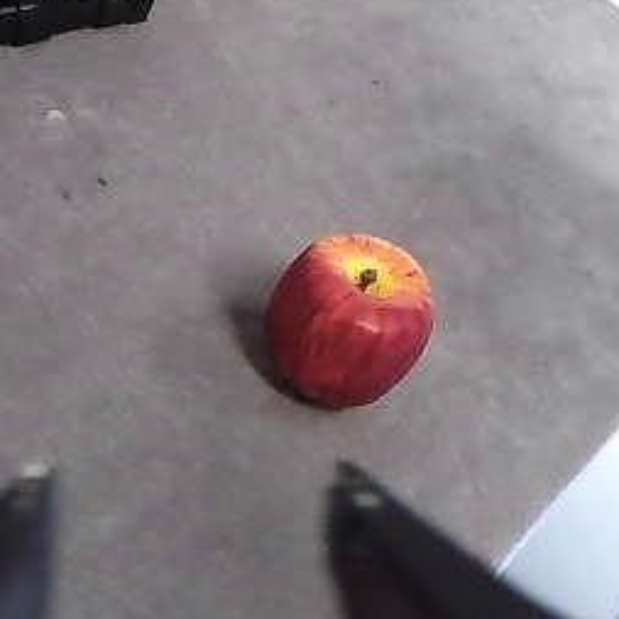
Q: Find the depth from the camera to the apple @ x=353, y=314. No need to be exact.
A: about 46 cm
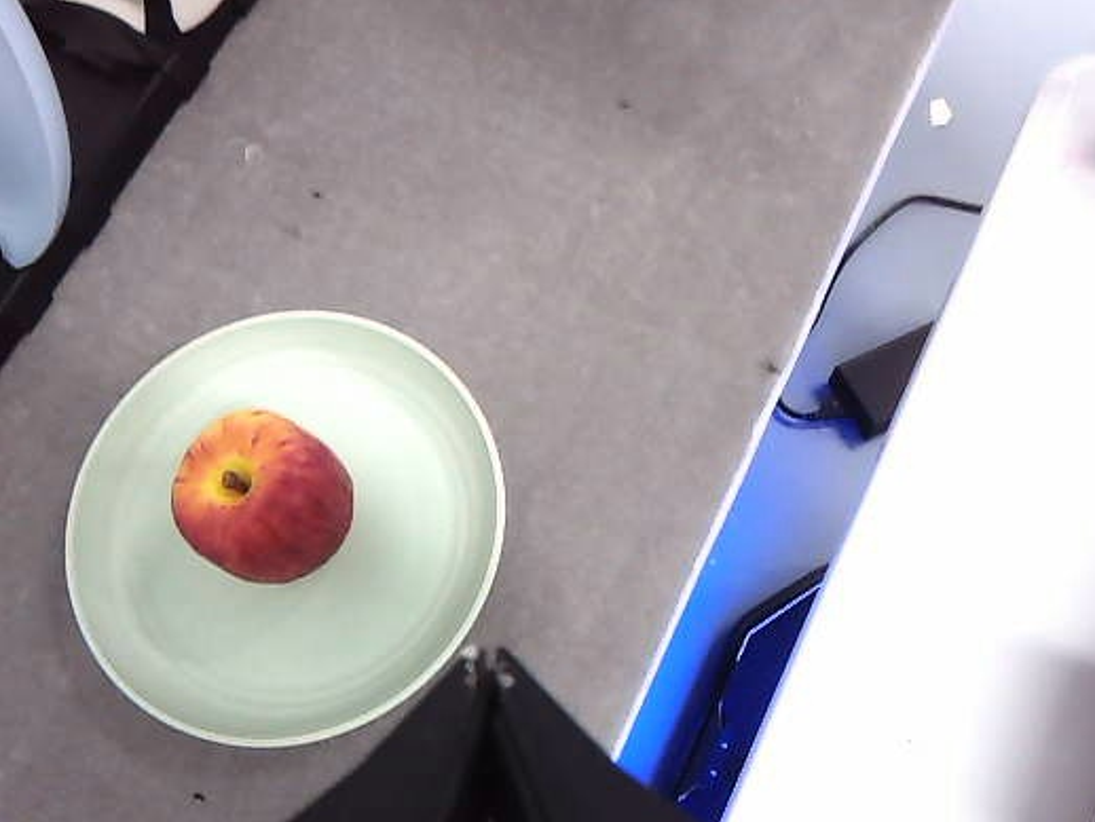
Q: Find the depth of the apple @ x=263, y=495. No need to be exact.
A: about 39 cm
